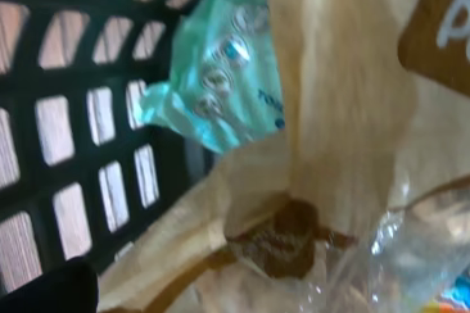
Is the closest approach of the TCP's axis to the teal packet within 40 mm?
1. Yes
2. No
Answer:
1
would 160 mm of forward travel leave the gripper short of the teal packet
1. No
2. Yes
Answer:
1
